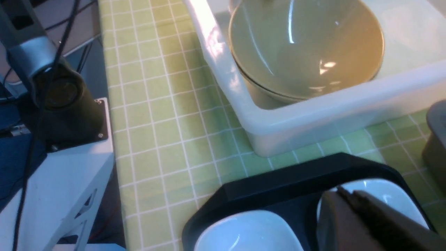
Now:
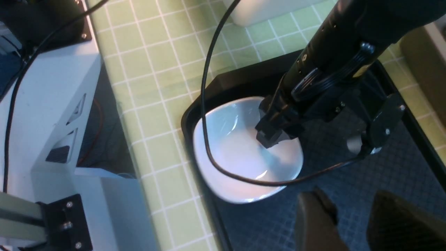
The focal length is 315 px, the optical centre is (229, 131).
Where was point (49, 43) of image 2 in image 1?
[67, 142]
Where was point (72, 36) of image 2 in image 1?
[89, 135]
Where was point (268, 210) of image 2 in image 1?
out of view
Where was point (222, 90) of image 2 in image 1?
[227, 202]
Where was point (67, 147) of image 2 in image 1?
[76, 235]
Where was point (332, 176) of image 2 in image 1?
out of view
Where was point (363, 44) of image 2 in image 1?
moved
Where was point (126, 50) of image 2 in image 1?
[138, 151]
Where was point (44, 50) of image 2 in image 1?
[62, 147]
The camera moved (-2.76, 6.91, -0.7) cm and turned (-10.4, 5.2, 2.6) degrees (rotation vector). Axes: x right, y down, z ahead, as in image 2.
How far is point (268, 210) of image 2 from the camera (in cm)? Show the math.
Same point in image 1: out of view, so can't triangulate
Depth by eye: about 38.2 cm
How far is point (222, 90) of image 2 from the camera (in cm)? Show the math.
Same point in image 1: (227, 202)
Lens distortion: small
Without the rotation = (227, 202) rotated by (10.4, -5.2, -2.6) degrees = (201, 144)
Parallax in y = 144 - 90 = 54 px
Pixels from centre = 144 - 131 = 13 px
Depth = (focal length * move down - pixels from centre * move ahead) / parallax = (315 * 6.91 - 13 * (-0.7)) / 54 = (2176.65 - (-9.1)) / 54 = 2185.75 / 54 = 40.5 cm
